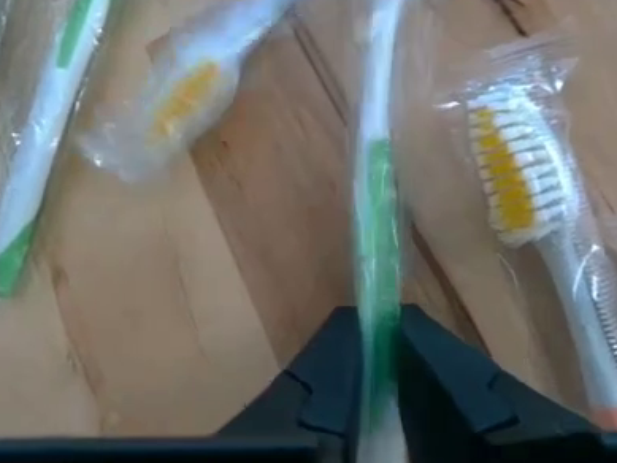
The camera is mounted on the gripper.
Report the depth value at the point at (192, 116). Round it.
Approx. 10cm
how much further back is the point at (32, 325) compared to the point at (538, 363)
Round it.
Approx. 3cm
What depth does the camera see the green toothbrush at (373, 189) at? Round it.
Approx. 9cm
